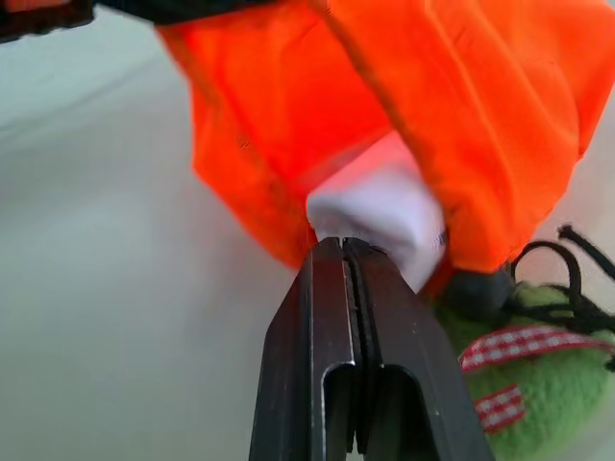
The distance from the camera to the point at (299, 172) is 4 inches.
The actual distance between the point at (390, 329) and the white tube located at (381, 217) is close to 1 inch.
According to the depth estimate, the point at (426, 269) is 3 inches from the camera.
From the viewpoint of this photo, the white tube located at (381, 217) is 3 inches away.
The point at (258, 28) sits 4 inches from the camera.
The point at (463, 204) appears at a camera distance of 3 inches.
